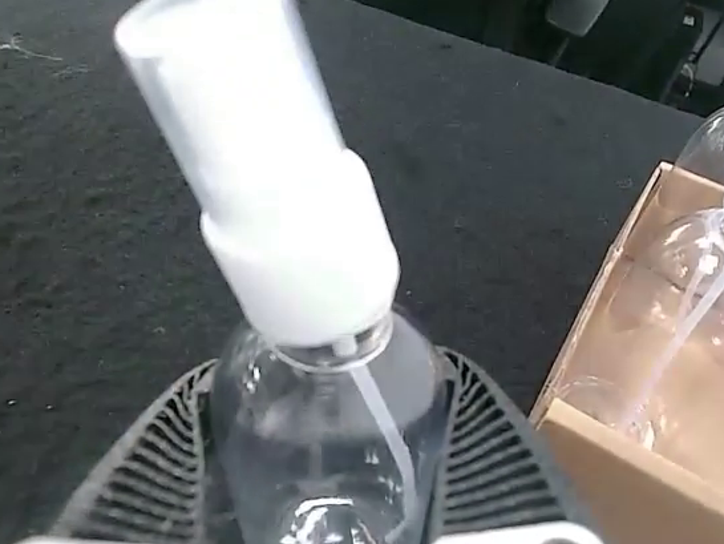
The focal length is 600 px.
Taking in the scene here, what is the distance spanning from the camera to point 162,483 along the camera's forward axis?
3.50 inches

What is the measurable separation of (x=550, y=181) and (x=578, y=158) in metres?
0.03

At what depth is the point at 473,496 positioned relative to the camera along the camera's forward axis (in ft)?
0.29

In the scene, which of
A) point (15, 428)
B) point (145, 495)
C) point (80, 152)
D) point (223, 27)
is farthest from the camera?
point (80, 152)

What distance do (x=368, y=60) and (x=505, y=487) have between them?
1.039 ft

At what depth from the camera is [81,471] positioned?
194mm

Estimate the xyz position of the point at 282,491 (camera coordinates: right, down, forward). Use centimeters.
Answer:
(-1.4, 3.7, 10.4)

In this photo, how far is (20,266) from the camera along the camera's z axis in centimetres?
24.1

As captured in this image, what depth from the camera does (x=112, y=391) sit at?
8.23 inches

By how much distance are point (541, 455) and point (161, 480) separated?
58mm

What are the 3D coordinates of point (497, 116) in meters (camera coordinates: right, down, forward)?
(0.075, -0.086, 0.335)

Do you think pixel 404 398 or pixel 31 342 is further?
pixel 31 342

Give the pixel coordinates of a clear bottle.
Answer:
(324,458)

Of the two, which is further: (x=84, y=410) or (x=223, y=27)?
(x=84, y=410)

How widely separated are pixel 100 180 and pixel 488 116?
20.3 centimetres

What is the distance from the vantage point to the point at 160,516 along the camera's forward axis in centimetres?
8.5

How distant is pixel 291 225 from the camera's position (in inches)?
2.87

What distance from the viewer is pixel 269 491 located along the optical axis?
104mm
